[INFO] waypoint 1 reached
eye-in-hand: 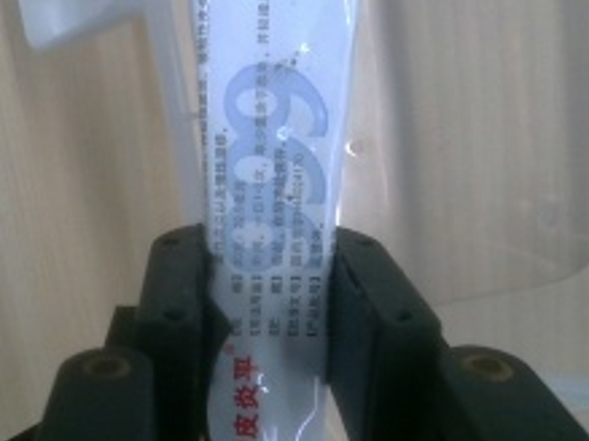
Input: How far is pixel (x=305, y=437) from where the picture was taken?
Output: 94 mm
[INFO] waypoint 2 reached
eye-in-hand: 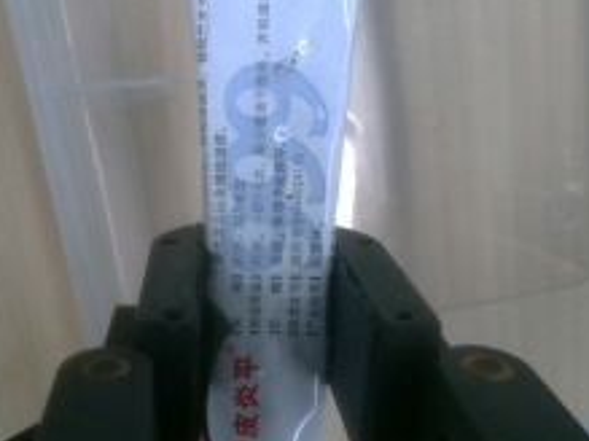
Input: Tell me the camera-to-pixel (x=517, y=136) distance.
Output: 217 mm
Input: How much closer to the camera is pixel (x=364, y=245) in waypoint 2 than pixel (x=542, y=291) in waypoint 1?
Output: 176 mm
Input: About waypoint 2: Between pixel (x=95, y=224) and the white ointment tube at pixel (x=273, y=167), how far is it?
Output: 128 mm
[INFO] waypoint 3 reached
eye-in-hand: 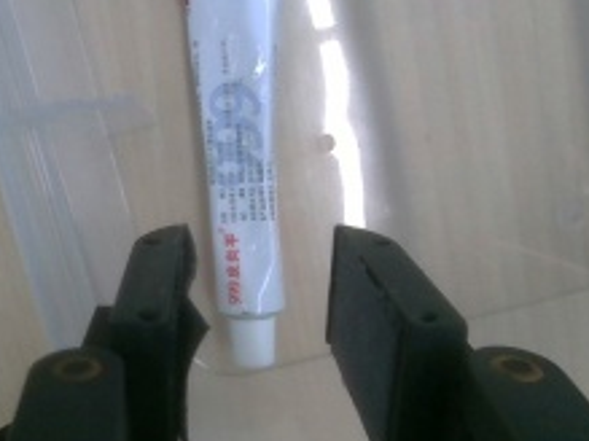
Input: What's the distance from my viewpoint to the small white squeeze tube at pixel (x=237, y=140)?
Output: 176 mm
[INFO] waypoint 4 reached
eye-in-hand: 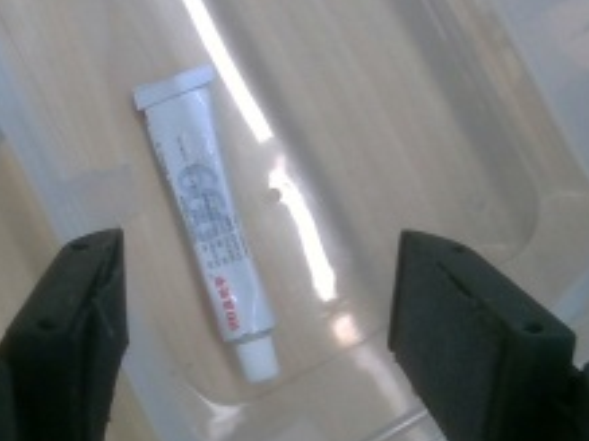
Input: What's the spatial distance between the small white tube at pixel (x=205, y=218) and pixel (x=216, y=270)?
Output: 20 mm
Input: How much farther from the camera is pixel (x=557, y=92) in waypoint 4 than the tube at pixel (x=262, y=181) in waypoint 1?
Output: 198 mm
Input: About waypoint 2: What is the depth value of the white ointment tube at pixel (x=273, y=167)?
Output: 84 mm
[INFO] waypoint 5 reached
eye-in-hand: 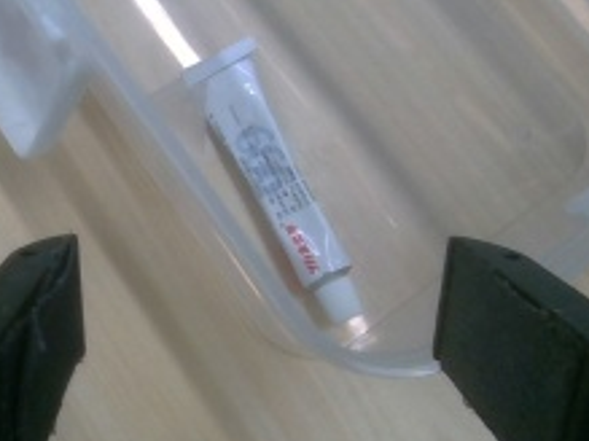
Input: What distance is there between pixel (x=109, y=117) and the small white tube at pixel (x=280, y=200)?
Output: 87 mm
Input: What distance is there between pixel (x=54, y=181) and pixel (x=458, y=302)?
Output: 195 mm
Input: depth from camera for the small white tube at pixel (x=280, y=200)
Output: 236 mm
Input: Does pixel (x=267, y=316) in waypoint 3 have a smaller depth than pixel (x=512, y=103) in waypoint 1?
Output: yes
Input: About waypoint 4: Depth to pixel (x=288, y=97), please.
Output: 258 mm
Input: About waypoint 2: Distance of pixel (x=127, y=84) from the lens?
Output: 187 mm
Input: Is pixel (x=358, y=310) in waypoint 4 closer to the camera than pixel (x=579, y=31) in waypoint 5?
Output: yes
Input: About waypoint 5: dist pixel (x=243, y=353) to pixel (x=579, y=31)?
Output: 219 mm
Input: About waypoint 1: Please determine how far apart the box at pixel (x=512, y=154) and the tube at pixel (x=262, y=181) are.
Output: 196 mm
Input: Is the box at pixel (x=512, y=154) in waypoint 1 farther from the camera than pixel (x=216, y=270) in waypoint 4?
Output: yes
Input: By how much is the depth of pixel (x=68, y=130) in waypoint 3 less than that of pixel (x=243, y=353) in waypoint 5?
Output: 55 mm
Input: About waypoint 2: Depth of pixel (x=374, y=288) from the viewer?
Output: 83 mm
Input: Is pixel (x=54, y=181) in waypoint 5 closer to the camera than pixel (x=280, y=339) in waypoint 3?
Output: no
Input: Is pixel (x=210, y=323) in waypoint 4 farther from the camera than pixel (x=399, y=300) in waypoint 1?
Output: yes
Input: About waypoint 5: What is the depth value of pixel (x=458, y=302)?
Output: 101 mm
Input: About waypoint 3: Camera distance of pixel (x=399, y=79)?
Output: 201 mm
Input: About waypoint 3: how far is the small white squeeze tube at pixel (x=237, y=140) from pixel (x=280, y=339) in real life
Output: 73 mm
